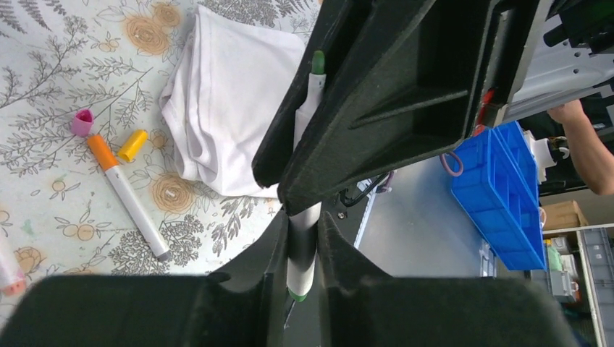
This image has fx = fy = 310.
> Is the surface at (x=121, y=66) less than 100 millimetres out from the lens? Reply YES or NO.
NO.
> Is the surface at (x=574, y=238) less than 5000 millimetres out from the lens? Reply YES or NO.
YES.
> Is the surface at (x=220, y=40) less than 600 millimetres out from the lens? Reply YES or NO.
YES.
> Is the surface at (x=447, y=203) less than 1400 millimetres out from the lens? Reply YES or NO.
YES.
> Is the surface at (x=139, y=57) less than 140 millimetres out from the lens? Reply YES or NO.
NO.
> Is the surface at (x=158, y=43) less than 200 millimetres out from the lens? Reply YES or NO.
NO.
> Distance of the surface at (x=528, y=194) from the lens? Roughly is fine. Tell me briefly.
Close to 853 millimetres.
